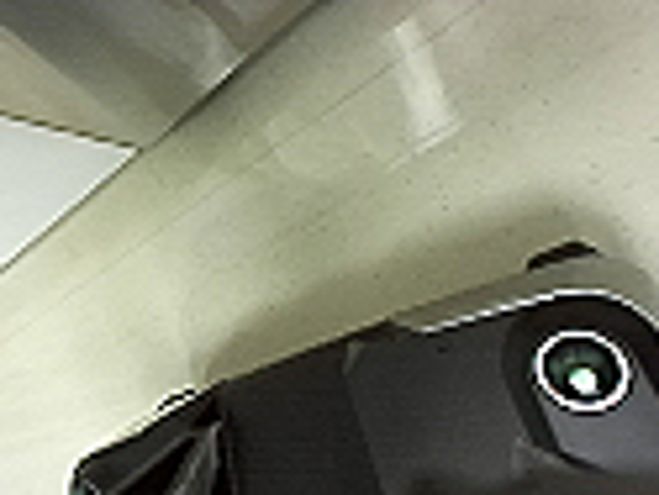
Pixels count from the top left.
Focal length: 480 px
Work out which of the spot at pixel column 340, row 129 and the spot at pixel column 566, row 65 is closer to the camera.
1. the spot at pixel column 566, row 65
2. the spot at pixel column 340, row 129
1.
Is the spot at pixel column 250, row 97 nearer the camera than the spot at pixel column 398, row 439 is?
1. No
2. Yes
1.
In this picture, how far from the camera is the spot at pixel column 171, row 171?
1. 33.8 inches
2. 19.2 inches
1.
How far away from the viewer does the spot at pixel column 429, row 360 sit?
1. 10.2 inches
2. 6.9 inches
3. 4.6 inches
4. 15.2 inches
4.
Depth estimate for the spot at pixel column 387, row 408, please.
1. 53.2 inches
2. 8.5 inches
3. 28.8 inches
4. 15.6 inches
4.
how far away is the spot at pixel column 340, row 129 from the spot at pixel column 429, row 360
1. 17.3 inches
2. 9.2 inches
1.
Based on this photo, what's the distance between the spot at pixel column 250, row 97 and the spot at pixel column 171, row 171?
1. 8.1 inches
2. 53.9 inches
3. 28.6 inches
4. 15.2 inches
1.
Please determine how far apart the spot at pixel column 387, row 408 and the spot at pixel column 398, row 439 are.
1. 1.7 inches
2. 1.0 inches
2.
